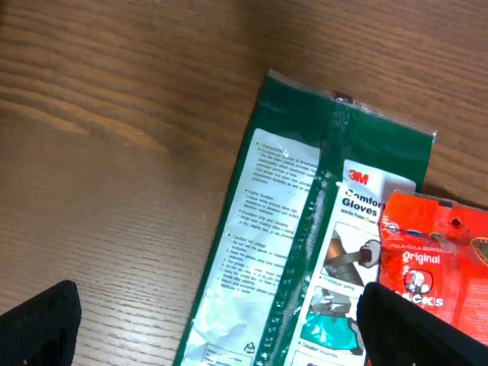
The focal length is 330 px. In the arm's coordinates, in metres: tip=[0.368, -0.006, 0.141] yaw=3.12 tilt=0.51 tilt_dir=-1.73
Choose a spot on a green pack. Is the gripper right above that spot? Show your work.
Green pack: at (323, 150)
Going straight down, the gripper lands at: (197, 239)
Gap right in the image: about 0.094 m
Gap up in the image: about 0.066 m
Image right, in the arm's axes = (cos(yaw), sin(yaw)) = (cos(3.12), sin(3.12)) = (-1.000, 0.022)
Image up, in the arm's axes = (-sin(yaw), cos(yaw)) = (-0.022, -1.000)
Move = gap right * image right + gap up * image up = 0.094 * (-1.000, 0.022) + 0.066 * (-0.022, -1.000) = (-0.095, -0.064) m
Target = tip + move = (0.368, -0.006) + (-0.095, -0.064) = (0.273, -0.070) m
Distance to move = sqrt((-0.095)^2 + (-0.064)^2) = 0.115 m
Lined up (within 0.02 m)? 0.115 >= 0.02, so no
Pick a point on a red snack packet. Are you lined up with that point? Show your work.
Red snack packet: at (454, 245)
Going straight down, the gripper lands at: (197, 239)
Gap right in the image: about 0.178 m
Gap up in the image: about -0.001 m
Image right, in the arm's axes = (cos(yaw), sin(yaw)) = (cos(3.12), sin(3.12)) = (-1.000, 0.022)
Image up, in the arm's axes = (-sin(yaw), cos(yaw)) = (-0.022, -1.000)
Move = gap right * image right + gap up * image up = 0.178 * (-1.000, 0.022) + (-0.001) * (-0.022, -1.000) = (-0.178, 0.005) m
Target = tip + move = (0.368, -0.006) + (-0.178, 0.005) = (0.190, -0.001) m
Distance to move = sqrt((-0.178)^2 + 0.005^2) = 0.178 m
Lined up (within 0.02 m)? 0.178 >= 0.02, so no
